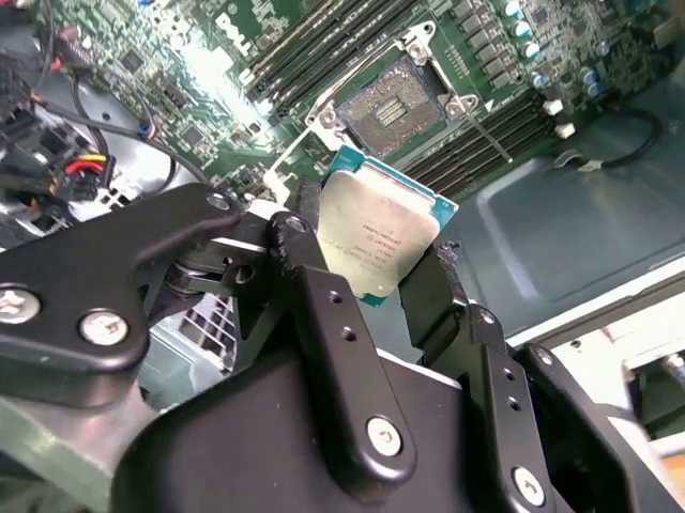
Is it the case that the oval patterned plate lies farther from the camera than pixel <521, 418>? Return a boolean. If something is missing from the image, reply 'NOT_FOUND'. NOT_FOUND
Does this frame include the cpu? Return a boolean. true
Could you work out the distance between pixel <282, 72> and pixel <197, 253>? 210 millimetres
